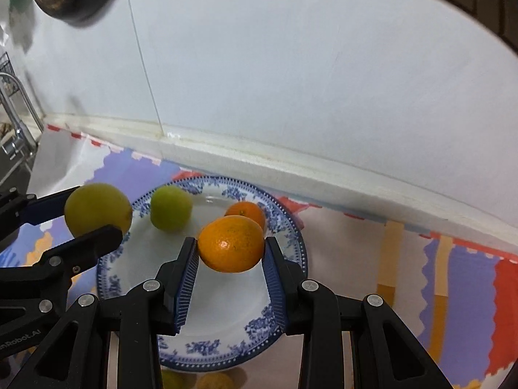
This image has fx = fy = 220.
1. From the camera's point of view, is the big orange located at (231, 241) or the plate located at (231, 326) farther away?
My answer is the plate.
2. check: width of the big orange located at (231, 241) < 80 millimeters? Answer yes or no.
yes
